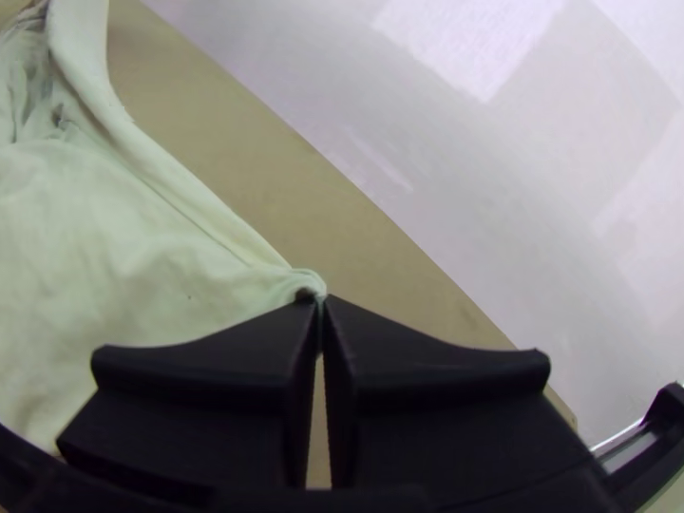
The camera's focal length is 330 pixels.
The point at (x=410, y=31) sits 41 cm from the camera.
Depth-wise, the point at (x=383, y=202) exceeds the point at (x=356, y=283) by 22 cm.
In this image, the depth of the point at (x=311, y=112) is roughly 52 cm.
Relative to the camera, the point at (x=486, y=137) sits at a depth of 42 cm.
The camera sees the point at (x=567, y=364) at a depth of 47 cm.
